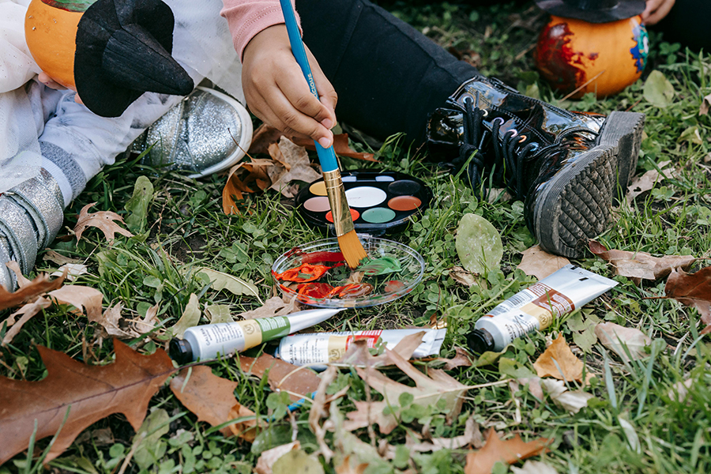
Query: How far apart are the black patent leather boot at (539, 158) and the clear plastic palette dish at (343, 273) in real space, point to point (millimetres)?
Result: 216 mm.
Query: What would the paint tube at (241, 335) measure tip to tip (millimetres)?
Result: 134 mm.
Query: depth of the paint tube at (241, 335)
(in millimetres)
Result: 583 mm.
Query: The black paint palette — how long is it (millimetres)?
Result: 130 mm.
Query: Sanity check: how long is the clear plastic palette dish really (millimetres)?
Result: 130 mm.
